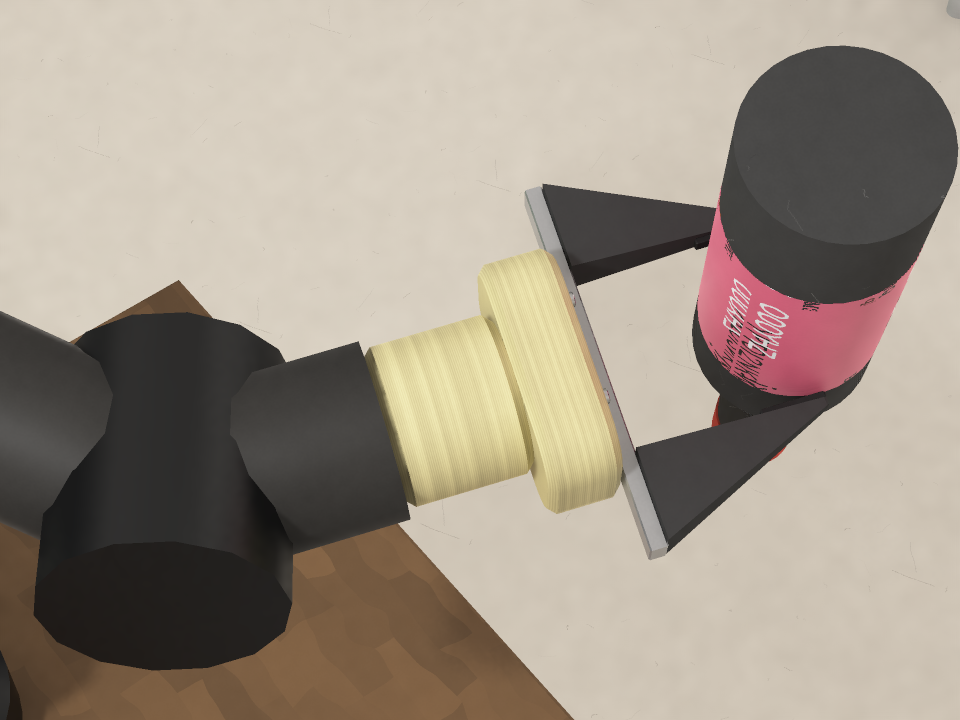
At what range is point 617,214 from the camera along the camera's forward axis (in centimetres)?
63.2

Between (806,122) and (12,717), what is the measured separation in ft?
1.53

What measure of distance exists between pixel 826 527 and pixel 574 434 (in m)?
1.41

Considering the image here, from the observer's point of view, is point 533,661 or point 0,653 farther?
point 533,661

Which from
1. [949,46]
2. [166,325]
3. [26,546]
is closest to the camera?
[166,325]

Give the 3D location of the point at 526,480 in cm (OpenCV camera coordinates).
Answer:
(4.8, 12.4, 198.2)

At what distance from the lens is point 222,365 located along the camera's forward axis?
23.50 inches

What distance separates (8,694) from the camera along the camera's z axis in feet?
2.68

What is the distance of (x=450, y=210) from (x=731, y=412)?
153.2 centimetres

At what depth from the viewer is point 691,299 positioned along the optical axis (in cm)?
212.5

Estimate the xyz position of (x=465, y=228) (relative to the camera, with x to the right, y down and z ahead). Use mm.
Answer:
(-16, -149, 2189)

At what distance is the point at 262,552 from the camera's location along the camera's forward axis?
1.870 ft

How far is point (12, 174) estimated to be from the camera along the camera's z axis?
2.24 metres

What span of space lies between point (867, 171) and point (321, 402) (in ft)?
0.59

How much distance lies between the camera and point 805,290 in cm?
53.9

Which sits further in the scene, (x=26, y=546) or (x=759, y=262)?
(x=26, y=546)

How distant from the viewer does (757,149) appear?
51.8 centimetres
